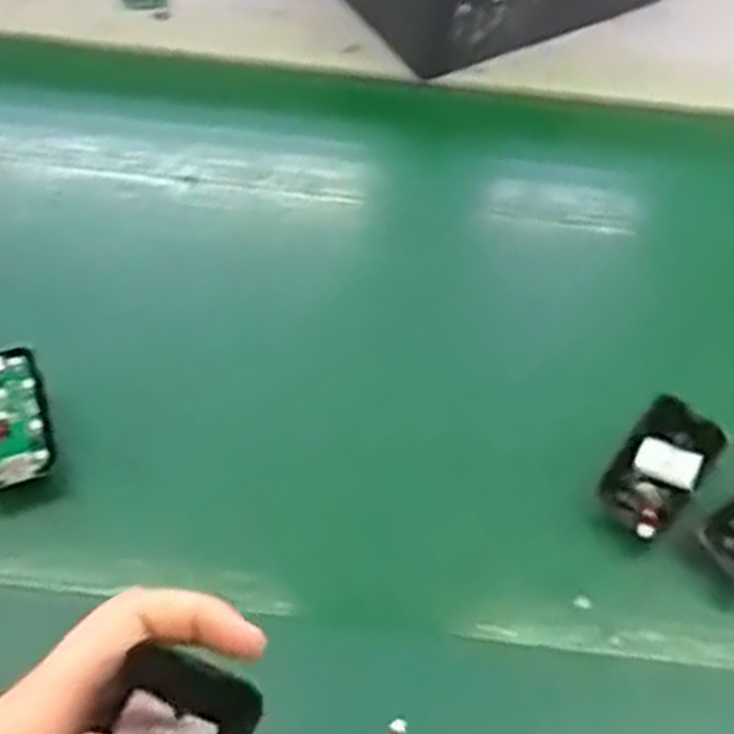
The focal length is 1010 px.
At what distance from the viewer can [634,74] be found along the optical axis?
2.376 ft

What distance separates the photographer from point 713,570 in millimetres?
516

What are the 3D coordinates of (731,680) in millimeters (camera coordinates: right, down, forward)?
(173, 145, 493)

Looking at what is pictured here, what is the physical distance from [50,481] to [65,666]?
22.3 cm

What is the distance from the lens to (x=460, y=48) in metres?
0.719

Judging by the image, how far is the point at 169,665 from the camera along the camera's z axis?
1.008ft

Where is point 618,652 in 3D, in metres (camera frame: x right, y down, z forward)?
(0.121, 0.134, 0.502)

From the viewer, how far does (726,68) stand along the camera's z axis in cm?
73.1

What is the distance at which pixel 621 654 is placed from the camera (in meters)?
0.501

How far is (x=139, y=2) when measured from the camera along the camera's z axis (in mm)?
770

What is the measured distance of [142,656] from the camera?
1.001 ft

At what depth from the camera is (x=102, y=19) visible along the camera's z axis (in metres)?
0.765

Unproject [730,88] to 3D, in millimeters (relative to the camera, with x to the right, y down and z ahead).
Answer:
(271, -209, 726)
